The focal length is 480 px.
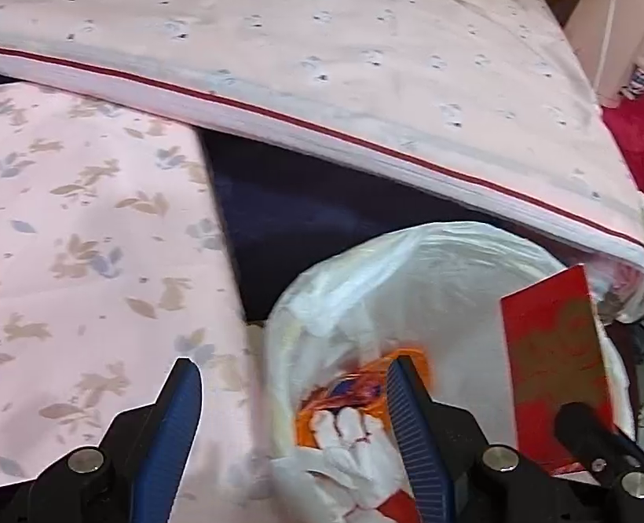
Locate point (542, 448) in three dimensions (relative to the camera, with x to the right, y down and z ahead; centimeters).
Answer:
(10.4, 8.8, 19.9)

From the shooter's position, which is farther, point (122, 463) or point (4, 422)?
point (4, 422)

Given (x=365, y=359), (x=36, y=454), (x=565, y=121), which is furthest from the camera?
(x=565, y=121)

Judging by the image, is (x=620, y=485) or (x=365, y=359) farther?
(x=365, y=359)

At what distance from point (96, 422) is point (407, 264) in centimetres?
22.0

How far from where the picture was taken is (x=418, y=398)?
10.3cm

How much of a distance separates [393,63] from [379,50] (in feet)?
0.077

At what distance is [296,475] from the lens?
21.4cm

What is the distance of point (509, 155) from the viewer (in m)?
0.384

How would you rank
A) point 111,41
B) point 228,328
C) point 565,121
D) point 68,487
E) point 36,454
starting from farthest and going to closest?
point 565,121 > point 111,41 > point 228,328 > point 36,454 > point 68,487

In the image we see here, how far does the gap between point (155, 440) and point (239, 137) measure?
33.8 cm

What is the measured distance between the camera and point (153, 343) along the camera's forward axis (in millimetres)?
252

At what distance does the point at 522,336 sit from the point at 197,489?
7.00 inches

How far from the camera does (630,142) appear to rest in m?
0.646

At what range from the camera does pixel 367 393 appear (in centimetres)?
45.5

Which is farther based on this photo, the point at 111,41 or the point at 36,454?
the point at 111,41

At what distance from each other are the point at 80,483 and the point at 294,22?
462mm

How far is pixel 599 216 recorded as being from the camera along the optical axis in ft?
1.217

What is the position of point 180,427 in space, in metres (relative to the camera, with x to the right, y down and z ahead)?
(-0.031, 0.037, 0.099)

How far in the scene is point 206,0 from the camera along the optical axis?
1.427ft

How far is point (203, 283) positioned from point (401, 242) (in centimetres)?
12.8

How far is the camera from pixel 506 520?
6.5cm

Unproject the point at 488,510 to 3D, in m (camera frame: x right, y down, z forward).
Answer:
(0.029, 0.043, 0.073)
